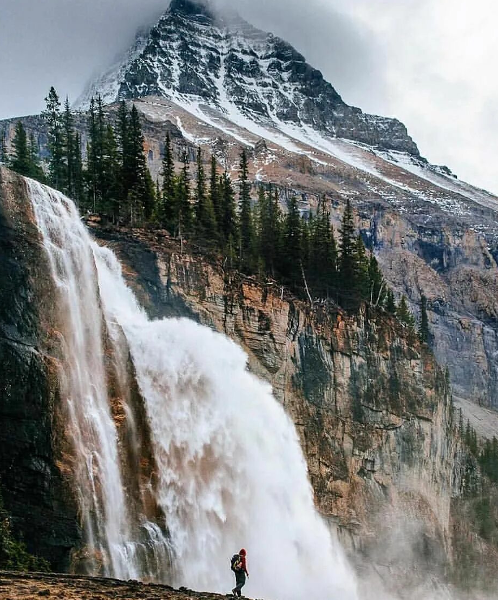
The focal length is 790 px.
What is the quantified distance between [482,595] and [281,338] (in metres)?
34.1

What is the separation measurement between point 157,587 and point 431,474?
48.1 metres

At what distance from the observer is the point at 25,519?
99.8 feet

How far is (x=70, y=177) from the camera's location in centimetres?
6293

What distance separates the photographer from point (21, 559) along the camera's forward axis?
91.3 ft

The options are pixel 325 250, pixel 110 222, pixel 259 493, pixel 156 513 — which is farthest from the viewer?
pixel 325 250

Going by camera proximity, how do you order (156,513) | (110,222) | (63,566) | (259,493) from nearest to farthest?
(63,566) → (156,513) → (259,493) → (110,222)

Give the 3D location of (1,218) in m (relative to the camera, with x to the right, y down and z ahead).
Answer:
(-10.94, -3.59, 35.13)

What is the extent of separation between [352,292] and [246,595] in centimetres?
3192

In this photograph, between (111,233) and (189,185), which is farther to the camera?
(189,185)

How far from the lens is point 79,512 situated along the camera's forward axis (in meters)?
32.1

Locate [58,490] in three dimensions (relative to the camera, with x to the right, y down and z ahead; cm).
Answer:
(-761, 760, 3178)

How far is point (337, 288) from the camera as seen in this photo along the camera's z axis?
2579 inches

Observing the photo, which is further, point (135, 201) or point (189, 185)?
point (189, 185)

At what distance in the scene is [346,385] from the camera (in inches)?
2393

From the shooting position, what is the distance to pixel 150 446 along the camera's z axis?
38.4 meters

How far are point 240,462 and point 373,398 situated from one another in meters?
23.1

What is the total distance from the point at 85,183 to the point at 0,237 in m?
31.7

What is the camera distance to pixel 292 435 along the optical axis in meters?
51.7

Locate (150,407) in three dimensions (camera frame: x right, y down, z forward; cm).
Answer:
(-493, 538, 3971)

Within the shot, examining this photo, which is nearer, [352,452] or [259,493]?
[259,493]

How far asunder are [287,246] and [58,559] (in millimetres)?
37930

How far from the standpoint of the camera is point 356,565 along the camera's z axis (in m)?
55.8
